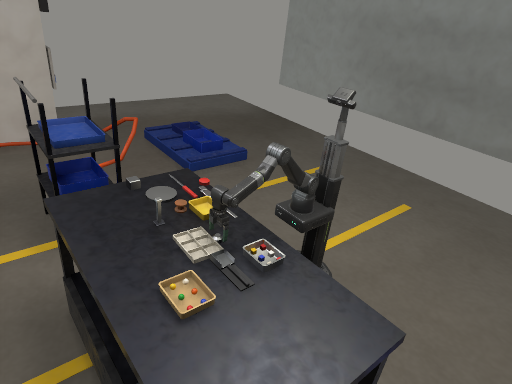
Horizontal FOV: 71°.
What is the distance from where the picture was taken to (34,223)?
124.49 inches

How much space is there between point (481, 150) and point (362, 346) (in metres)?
6.149

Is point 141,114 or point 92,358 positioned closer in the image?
point 92,358

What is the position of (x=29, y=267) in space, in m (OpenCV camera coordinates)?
(-1.697, 0.566, 2.683)

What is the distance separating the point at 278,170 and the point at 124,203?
9.468 ft

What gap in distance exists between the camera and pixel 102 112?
6034 mm

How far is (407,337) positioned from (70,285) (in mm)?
2221

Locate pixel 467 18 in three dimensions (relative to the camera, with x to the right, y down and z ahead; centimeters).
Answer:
(349.2, -286.5, 591.2)

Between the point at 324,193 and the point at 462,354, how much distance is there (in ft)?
4.678

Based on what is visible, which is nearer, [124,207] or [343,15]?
[124,207]

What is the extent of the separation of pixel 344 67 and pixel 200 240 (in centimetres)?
721.5

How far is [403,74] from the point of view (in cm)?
695.6

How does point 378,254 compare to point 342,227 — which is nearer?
point 378,254

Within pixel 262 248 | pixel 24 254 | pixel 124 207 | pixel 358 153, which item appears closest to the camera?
pixel 262 248

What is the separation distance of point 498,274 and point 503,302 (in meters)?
0.395

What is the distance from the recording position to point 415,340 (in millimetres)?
2449

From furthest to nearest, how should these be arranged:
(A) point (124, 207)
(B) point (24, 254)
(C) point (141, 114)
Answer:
1. (C) point (141, 114)
2. (B) point (24, 254)
3. (A) point (124, 207)

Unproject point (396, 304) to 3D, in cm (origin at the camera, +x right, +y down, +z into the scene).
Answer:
(107.3, 85.9, 273.5)

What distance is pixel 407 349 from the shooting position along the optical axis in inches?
93.53

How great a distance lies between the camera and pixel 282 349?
1.275 m

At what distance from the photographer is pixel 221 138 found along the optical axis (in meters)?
4.751

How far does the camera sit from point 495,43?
5.694m

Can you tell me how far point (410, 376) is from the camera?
86.59 inches
